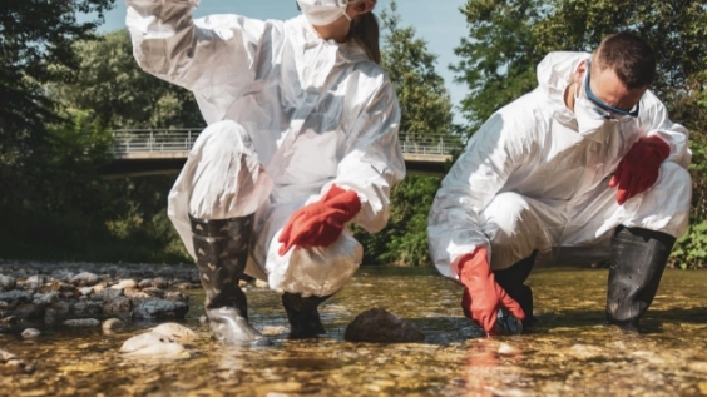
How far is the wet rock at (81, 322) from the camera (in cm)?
355.1
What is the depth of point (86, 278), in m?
6.688
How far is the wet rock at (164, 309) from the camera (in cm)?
413.7
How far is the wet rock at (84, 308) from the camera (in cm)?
427.0
